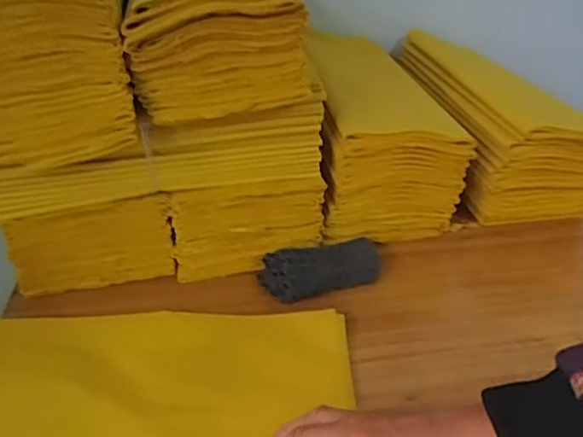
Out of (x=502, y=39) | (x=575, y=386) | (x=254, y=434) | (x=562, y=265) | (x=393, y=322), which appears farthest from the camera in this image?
(x=502, y=39)

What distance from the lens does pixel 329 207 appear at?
0.563 m

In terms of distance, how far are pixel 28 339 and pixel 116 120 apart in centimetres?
19.6

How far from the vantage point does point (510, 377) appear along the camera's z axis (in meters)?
0.445

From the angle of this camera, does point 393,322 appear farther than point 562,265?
No

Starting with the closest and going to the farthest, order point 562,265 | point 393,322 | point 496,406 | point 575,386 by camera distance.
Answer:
1. point 575,386
2. point 496,406
3. point 393,322
4. point 562,265

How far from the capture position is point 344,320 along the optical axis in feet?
1.599

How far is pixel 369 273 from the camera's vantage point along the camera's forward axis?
53.1 centimetres

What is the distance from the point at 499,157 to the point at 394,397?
0.275 meters

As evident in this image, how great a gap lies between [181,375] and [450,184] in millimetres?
316

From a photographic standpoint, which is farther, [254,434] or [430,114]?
[430,114]

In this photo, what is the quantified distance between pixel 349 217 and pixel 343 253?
4.5cm

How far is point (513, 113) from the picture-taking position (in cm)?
58.9

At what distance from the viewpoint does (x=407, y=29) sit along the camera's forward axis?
81.0 centimetres

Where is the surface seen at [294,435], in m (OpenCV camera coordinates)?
(0.002, 0.128, 0.339)

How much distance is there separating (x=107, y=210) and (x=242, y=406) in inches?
8.44

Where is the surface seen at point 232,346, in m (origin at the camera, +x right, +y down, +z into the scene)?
(-0.047, 0.103, 0.460)

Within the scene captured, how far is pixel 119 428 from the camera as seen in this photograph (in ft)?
1.310

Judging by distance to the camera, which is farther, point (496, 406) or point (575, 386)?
point (496, 406)

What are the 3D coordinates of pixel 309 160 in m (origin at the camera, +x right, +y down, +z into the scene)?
(0.017, -0.054, 0.536)

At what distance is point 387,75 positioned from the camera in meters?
0.656

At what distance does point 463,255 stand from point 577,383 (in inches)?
11.93

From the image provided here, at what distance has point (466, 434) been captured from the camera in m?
0.294
